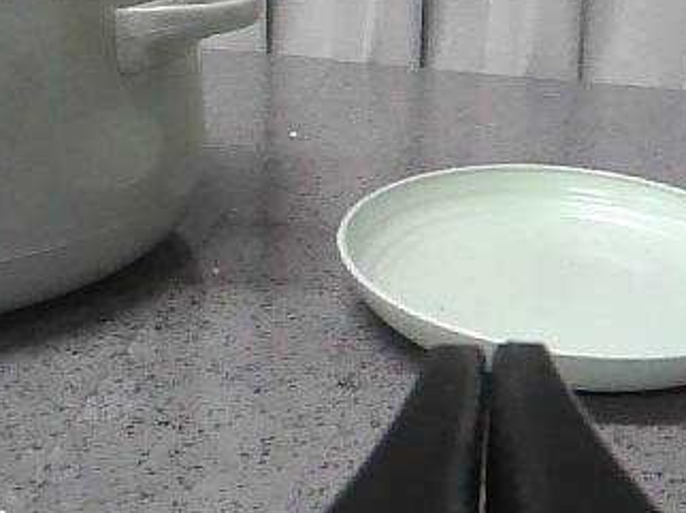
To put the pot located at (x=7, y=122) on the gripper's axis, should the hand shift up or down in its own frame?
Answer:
down
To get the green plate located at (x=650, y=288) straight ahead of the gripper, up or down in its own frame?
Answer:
down
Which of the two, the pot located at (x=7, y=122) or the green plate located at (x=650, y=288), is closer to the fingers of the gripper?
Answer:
the pot
